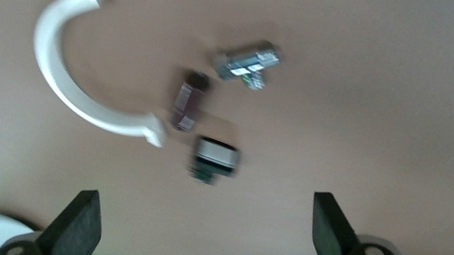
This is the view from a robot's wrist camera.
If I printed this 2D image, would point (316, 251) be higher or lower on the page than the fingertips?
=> Lower
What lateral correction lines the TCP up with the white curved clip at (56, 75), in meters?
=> left by 0.168
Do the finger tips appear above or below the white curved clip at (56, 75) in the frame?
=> Below
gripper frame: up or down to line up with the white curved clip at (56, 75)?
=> up
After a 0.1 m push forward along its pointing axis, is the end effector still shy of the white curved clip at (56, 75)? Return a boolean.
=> True
